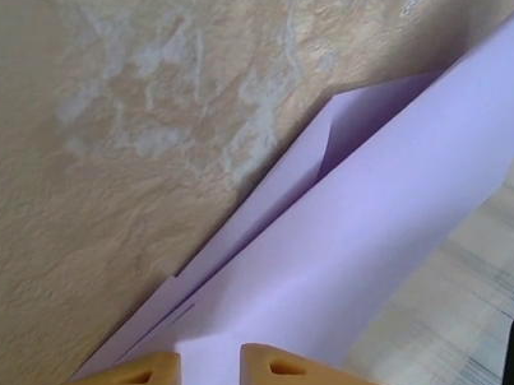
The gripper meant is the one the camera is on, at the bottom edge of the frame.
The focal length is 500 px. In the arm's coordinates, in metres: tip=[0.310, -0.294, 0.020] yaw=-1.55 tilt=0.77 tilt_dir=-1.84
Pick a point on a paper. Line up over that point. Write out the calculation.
Paper: pixel (399, 157)
Spot straight below the gripper: (189, 352)
Error right in the image ≈ 0.065 m
Error up in the image ≈ 0.018 m
Image right, in the arm's axes = (cos(yaw), sin(yaw)) = (cos(-1.55), sin(-1.55)) = (0.021, -1.000)
Image up, in the arm's axes = (-sin(yaw), cos(yaw)) = (1.000, 0.021)
Move = error right × image right + error up × image up = 0.065 × (0.021, -1.000) + 0.018 × (1.000, 0.021) = (0.019, -0.065) m
Target = tip + move = (0.310, -0.294) + (0.019, -0.065) = (0.329, -0.359) m
Length of the move = √(0.019² + (-0.065)²) = 0.068 m
Lined up already (within 0.02 m)? 0.068 ≥ 0.02, so no
